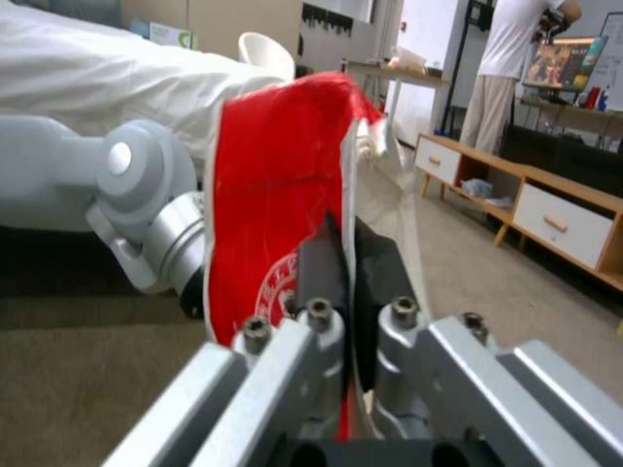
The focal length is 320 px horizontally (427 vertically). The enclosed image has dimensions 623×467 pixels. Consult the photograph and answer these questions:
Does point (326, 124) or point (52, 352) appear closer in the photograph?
point (326, 124)

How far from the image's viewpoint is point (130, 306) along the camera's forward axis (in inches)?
36.97

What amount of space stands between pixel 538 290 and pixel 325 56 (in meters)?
5.44

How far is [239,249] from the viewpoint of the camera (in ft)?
0.49

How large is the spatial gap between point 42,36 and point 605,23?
5.55 m

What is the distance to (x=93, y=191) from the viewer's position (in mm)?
309

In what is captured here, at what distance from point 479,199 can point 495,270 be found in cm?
51.8

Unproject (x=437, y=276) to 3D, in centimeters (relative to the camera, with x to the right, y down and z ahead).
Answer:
(59.6, 15.2, 150.8)

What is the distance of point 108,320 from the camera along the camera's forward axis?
2.882 feet

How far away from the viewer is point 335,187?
0.438ft

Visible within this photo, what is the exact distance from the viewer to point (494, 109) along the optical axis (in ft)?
8.87

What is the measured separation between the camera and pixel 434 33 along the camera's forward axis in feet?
13.89

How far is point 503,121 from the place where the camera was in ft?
8.88

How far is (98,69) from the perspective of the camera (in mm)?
691

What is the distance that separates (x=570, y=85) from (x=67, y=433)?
3762 millimetres

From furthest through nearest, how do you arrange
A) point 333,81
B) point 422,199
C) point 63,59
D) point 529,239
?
point 422,199 → point 529,239 → point 63,59 → point 333,81

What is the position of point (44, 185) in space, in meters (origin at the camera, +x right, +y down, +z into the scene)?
(-0.263, -0.036, 0.309)

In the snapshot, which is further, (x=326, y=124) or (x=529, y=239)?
(x=529, y=239)

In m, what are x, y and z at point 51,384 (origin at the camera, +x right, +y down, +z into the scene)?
(-0.585, 0.254, 0.705)

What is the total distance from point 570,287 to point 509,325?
2.334 feet

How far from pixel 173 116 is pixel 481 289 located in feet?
4.61

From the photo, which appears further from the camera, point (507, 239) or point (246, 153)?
point (507, 239)

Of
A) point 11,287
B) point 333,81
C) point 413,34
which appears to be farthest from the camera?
point 413,34
